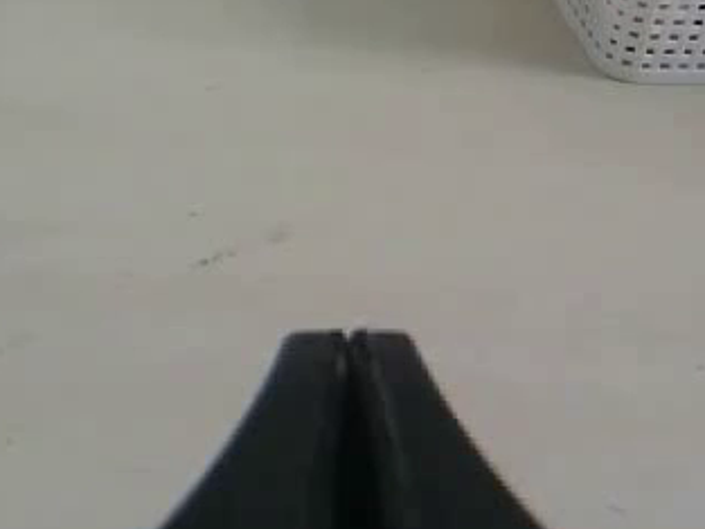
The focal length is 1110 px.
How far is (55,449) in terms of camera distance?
317 millimetres

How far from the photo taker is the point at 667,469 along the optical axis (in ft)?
1.090

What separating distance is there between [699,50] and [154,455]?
0.980ft

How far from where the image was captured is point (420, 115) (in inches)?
17.77

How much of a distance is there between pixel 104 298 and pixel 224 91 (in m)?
0.125

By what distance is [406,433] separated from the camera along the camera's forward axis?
9.5 cm

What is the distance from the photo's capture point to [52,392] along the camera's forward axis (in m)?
0.331

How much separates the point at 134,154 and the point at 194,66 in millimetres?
65

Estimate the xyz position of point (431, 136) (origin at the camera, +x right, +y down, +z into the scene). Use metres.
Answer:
(0.032, -0.051, 0.441)

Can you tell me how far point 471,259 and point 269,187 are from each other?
0.260 ft

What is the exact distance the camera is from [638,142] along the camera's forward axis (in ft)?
1.482

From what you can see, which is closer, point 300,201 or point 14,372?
point 14,372

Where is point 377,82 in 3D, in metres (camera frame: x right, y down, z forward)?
(0.011, -0.077, 0.466)

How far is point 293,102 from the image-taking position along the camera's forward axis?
1.474ft

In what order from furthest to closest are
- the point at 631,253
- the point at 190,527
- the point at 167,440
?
the point at 631,253 > the point at 167,440 > the point at 190,527

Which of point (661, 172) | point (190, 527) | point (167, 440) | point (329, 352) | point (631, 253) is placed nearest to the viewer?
point (190, 527)

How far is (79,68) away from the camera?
452 millimetres

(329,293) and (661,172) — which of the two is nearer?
(329,293)

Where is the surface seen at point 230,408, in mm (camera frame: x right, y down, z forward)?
(-36, 42, 333)

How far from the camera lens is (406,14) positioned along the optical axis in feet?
1.679

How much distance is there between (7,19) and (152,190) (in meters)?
0.134

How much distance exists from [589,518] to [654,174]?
0.550 feet

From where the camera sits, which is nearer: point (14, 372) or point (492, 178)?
point (14, 372)
